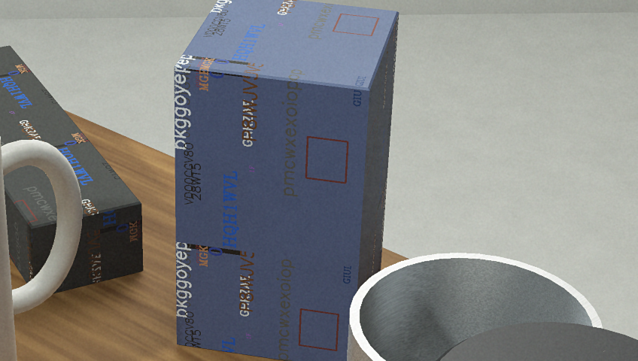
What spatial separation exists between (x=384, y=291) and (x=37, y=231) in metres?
0.193

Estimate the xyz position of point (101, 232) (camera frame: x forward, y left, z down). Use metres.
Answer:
(0.641, 0.093, 0.022)

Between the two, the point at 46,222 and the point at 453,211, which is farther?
the point at 453,211

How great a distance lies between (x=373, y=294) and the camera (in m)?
0.486

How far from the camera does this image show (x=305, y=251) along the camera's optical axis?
58.1 centimetres

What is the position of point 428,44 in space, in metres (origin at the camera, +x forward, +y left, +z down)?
(2.894, -0.211, -0.261)

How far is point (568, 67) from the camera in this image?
2.830m

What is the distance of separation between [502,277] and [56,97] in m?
2.207

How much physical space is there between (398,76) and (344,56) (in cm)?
221.1

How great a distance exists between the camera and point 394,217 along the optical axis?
2.329m

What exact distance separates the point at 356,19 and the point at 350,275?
0.101 meters

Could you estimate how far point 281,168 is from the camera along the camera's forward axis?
56.5 centimetres

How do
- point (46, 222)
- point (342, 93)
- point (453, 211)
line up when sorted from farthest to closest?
1. point (453, 211)
2. point (46, 222)
3. point (342, 93)

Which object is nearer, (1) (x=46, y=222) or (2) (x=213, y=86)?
(2) (x=213, y=86)

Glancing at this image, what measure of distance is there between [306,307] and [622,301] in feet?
5.325

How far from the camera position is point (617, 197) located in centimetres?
241.1

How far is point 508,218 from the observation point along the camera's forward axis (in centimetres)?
234.1

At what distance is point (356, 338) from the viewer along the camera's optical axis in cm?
45.8

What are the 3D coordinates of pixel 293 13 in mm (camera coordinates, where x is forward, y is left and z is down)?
(599, 10, -67)

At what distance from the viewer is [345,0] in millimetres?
2983

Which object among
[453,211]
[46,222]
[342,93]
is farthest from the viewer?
[453,211]

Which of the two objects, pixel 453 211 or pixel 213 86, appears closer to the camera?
pixel 213 86

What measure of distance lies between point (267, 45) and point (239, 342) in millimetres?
124
